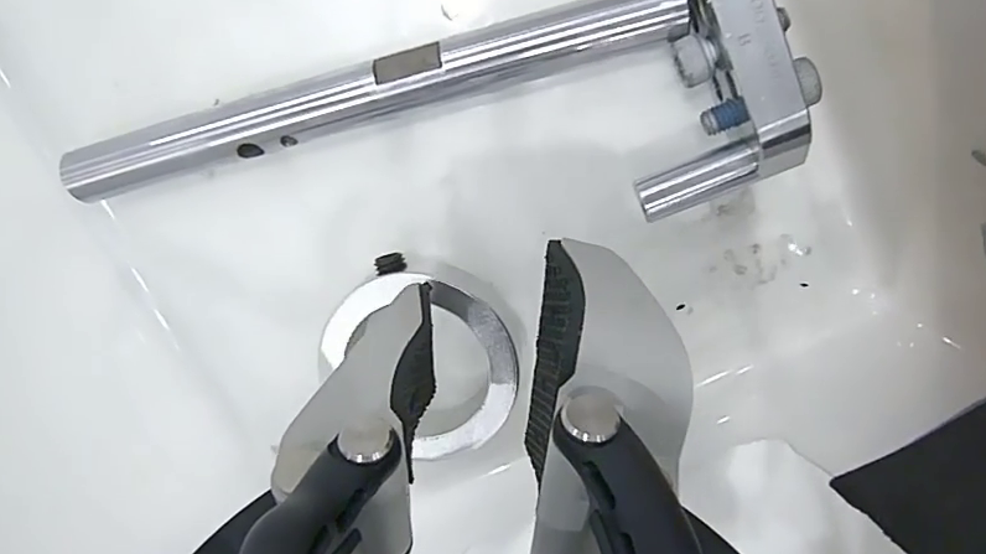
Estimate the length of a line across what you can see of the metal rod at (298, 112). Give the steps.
Actual span ~ 16.9 cm
Edge pixels: (61, 179), (687, 3)
Span in the image = sqrt((687 - 61)**2 + (179 - 3)**2) = 650 px
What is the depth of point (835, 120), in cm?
13.4
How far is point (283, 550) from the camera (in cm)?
7.0
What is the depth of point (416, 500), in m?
0.179
